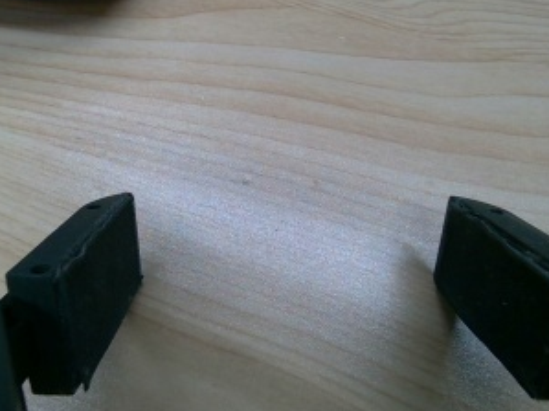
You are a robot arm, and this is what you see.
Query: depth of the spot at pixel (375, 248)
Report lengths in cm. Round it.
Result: 11
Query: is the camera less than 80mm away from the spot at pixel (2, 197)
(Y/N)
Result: N.
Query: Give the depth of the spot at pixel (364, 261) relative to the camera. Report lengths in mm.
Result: 106
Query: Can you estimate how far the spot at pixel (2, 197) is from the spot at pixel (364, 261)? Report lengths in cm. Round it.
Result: 10
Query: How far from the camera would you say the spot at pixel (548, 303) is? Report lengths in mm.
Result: 64
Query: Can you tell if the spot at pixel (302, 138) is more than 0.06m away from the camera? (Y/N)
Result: Y.
